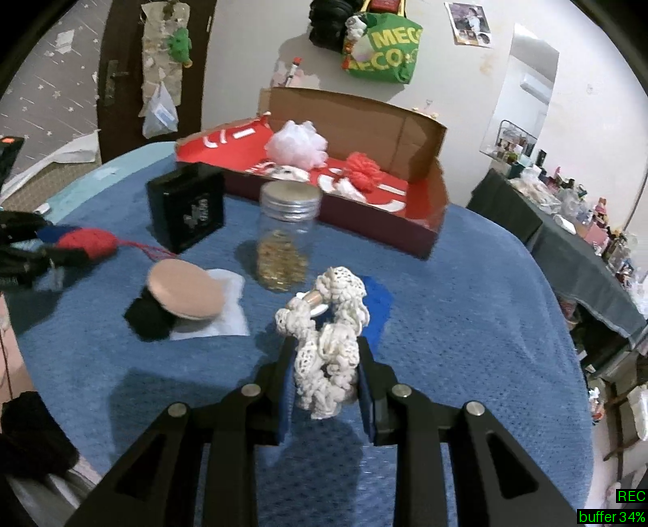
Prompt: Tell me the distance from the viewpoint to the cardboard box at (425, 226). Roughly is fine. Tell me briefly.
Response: 226 mm or so.

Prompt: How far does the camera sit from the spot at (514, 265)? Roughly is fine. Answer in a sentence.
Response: The camera is 307 mm from the spot at (514, 265).

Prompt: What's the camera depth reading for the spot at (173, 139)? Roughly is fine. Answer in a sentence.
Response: It's about 1180 mm away.

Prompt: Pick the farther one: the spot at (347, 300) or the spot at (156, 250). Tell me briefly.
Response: the spot at (156, 250)

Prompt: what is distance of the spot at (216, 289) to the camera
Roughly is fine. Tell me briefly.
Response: Depth: 149 mm.

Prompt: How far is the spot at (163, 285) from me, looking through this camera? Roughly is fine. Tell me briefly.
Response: About 125 mm.

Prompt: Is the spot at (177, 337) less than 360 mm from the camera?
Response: Yep.

